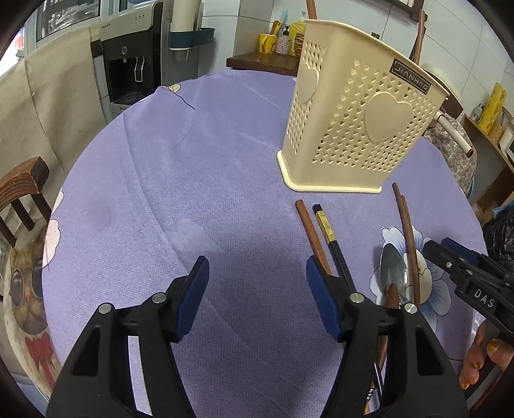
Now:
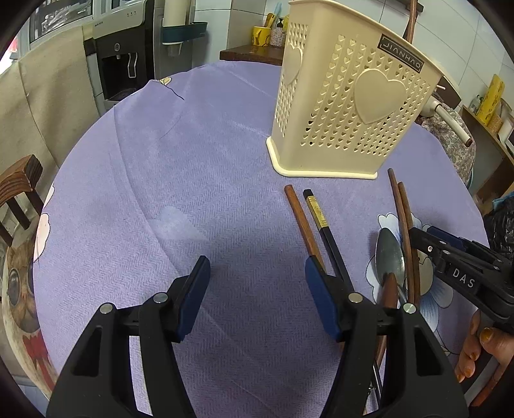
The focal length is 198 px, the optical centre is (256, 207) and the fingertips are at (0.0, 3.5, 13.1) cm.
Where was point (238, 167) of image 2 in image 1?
[251, 181]
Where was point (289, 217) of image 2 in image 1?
[299, 231]
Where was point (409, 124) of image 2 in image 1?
[414, 142]
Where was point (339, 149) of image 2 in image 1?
[348, 166]
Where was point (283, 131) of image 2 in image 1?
[296, 149]
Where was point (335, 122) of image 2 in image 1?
[345, 141]
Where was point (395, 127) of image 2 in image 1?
[401, 145]
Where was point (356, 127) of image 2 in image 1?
[364, 146]
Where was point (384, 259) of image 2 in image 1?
[387, 271]
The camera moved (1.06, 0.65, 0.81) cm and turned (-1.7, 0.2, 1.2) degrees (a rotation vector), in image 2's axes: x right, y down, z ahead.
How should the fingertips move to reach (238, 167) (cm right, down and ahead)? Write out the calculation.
In image 1: (251, 181)
Lens distortion: small
Without the rotation = (251, 181) rotated by (1.7, -0.2, -1.2) degrees = (250, 175)
Shift in x = 250 − 238 = 12 px
Pixels from centre = 250 − 256 = -6 px
Depth = (focal length × move right − pixels from centre × move ahead) ÷ shift = (198 × 1.06 − (-6) × 0.81) ÷ 12 = (209.88 − (-4.86)) ÷ 12 = 214.74 ÷ 12 = 17.9 cm
Right of the camera = (x − centre x) × depth ÷ focal length = (238 − 256) × 17.9 ÷ 198 = -1.6 cm
Down from the camera = (y − centre y) × depth ÷ focal length = (167 − 207) × 17.9 ÷ 198 = -3.6 cm
From the fingertips = (right, down, depth) − fingertips = (-1.6, -3.6, 17.9) − (0.0, 3.5, 13.1) = (-1.6, -7.1, 4.8) cm
Between the fingers? no
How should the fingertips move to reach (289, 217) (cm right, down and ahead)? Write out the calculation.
In image 1: (299, 231)
Lens distortion: too large to triangulate
Depth by eye ≈ 15.7 cm
Right of the camera = (x − centre x) × depth ÷ focal length = (289 − 256) × 15.7 ÷ 198 = 2.6 cm
Down from the camera = (y − centre y) × depth ÷ focal length = (217 − 207) × 15.7 ÷ 198 = 0.8 cm
From the fingertips = (right, down, depth) − fingertips = (2.6, 0.8, 15.7) − (0.0, 3.5, 13.1) = (2.6, -2.7, 2.6) cm
Between the fingers? no
